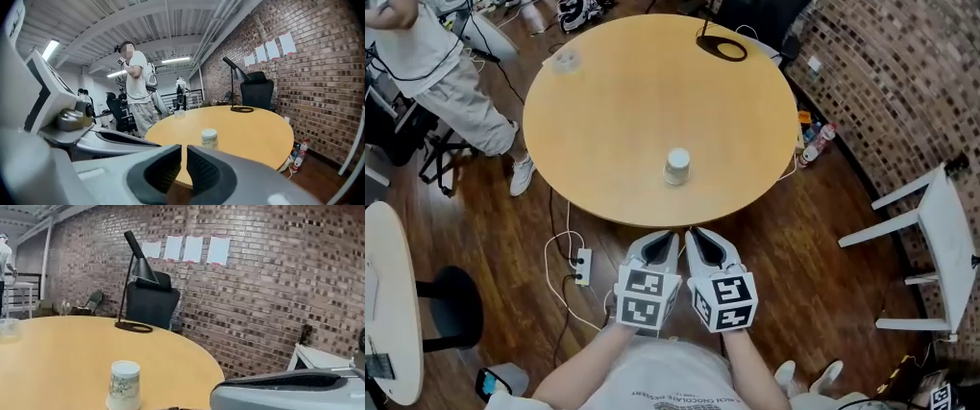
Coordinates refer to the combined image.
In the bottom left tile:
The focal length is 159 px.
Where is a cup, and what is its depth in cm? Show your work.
Position in the image: (124, 387)
Endpoints: (109, 387), (140, 387)
Span in pixels = 140 - 109 = 31 px
Actual span ~ 5.9 cm
Distance = focal length * actual span / span in pixels = 159 * 5.9 / 31 = 30.3 cm
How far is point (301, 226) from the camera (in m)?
1.18
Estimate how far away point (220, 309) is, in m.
1.67
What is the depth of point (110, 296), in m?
2.44
